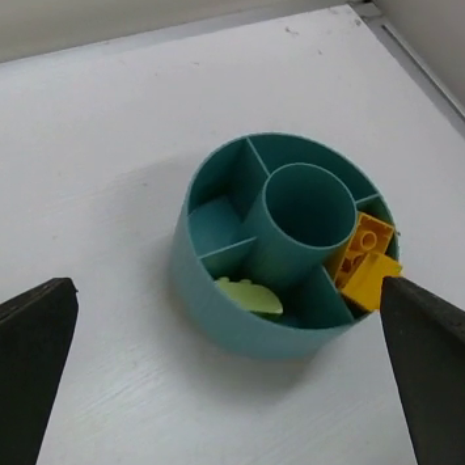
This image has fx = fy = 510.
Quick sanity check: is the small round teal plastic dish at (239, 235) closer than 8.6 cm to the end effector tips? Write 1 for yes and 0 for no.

0

